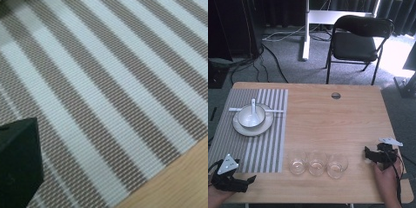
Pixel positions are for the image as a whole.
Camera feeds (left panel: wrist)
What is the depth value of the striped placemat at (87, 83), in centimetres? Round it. 17 centimetres
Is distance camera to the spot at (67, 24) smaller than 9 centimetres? no
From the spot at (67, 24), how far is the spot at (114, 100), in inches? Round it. 3 inches
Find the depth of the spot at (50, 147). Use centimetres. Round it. 15 centimetres
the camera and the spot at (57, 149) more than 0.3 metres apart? no
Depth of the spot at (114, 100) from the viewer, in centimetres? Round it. 16 centimetres
